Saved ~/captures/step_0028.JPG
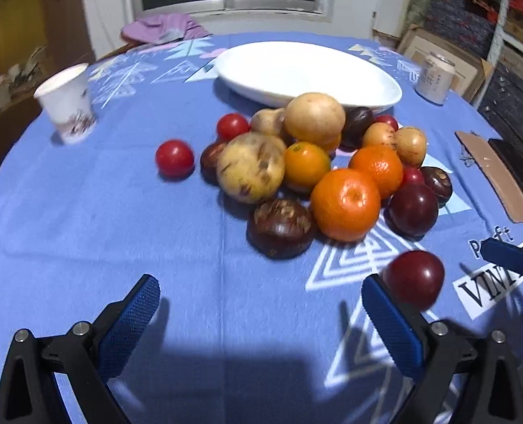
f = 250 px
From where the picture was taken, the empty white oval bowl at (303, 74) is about 32.9 cm away.
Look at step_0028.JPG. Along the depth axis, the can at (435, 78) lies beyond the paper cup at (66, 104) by 10.8 cm.
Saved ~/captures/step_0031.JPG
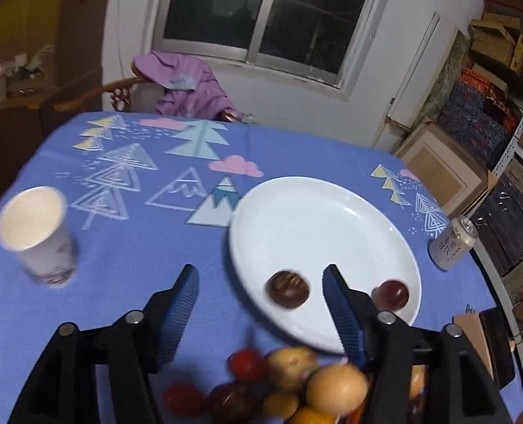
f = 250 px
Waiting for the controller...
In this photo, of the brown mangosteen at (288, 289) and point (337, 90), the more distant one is point (337, 90).
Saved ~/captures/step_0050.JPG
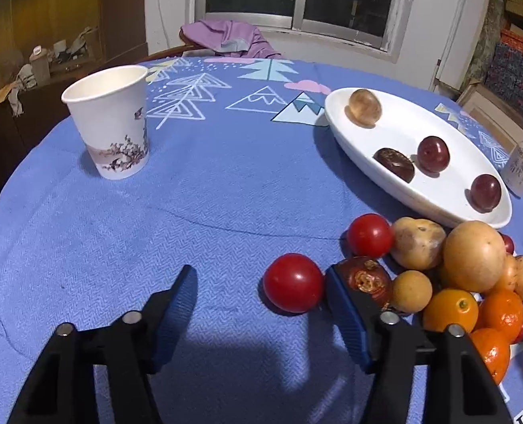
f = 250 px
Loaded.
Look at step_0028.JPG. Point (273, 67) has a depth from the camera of 33.8 cm.
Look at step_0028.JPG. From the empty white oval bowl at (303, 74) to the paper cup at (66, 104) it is 32.8 cm.
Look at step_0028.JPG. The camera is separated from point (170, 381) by 10.3 cm.
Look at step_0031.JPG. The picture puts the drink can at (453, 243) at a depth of 31.6 cm.
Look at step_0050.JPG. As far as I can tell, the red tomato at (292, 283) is 11.6 cm from the camera.
